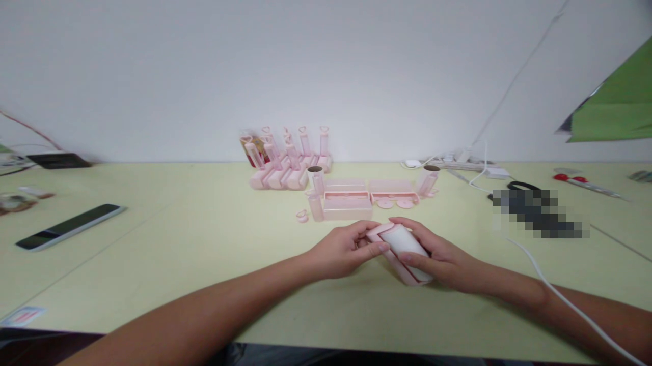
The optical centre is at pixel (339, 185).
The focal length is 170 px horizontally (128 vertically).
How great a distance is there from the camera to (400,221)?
0.252 meters

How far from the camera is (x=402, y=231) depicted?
245mm

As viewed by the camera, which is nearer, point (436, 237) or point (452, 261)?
point (452, 261)

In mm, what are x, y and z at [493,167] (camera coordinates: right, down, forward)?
(525, -82, 567)

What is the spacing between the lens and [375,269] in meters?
0.283

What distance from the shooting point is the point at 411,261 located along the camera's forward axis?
0.219 meters

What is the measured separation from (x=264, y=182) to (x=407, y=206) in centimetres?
40.6

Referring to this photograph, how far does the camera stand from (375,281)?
0.890ft

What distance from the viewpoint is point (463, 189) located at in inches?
19.25

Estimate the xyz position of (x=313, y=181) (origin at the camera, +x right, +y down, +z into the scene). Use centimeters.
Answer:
(-6.7, -1.4, 41.8)

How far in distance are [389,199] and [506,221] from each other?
267 mm

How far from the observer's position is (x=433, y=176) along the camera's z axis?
397 millimetres

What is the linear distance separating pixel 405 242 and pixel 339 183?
27.8 centimetres

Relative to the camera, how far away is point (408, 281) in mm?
246

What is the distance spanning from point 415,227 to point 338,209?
7.25 inches

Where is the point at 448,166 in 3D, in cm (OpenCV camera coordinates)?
(38.4, -9.0, 58.9)

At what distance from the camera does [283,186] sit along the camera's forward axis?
0.495 m

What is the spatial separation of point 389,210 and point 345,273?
0.757 feet

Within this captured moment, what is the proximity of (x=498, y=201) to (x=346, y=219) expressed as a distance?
0.363 meters
